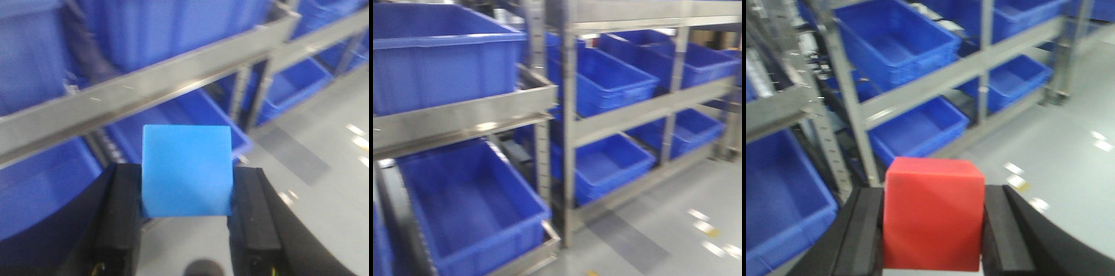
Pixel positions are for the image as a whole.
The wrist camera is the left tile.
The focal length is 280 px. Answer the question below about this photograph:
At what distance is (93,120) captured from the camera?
530 mm

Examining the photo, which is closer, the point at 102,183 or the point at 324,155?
the point at 102,183

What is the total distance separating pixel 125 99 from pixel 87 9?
184mm

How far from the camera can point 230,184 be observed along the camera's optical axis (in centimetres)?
11.5

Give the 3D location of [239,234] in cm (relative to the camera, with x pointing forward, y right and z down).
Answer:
(9.0, 2.0, 3.4)

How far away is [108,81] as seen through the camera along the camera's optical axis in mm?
510

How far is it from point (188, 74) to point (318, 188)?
3.208 feet

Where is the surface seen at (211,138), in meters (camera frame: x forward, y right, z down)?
(0.121, 0.014, 0.006)

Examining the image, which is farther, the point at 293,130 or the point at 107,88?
the point at 293,130

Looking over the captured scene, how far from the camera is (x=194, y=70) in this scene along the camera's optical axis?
0.61m

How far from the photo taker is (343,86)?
1.78 metres

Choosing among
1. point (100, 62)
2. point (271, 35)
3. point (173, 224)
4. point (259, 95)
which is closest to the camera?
point (100, 62)

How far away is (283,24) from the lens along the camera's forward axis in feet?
2.31

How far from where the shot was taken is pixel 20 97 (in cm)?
43.5

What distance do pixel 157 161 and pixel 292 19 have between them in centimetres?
71.6

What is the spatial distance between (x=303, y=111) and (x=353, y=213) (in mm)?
619

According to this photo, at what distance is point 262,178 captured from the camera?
0.12 m

